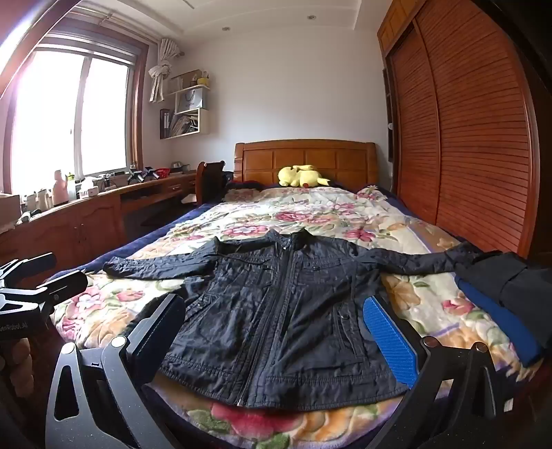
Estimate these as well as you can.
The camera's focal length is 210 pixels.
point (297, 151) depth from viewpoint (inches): 75
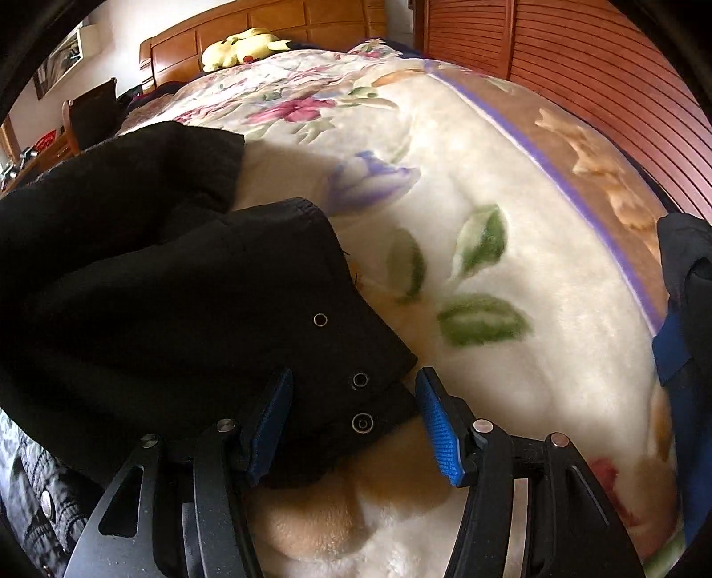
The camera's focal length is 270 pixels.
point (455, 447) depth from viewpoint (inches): 3
